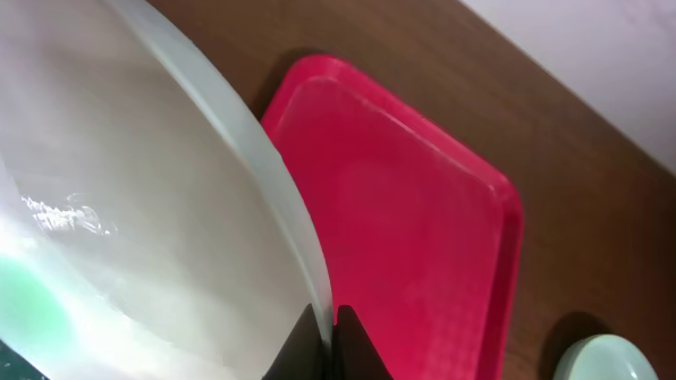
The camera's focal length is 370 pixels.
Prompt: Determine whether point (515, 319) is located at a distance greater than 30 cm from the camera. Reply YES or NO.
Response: YES

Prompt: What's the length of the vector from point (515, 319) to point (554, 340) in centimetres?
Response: 6.6 cm

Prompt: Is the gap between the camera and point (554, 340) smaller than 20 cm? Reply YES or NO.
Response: NO

